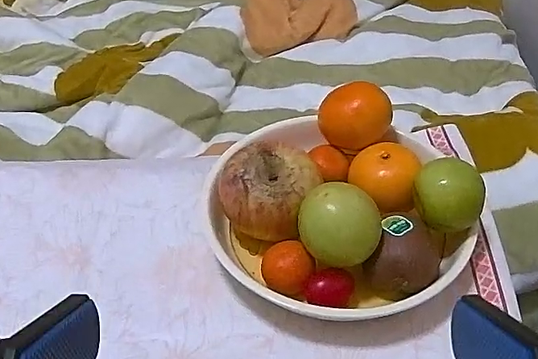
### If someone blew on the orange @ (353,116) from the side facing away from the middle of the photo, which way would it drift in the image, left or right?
left

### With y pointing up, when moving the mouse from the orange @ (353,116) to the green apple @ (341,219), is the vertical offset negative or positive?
negative

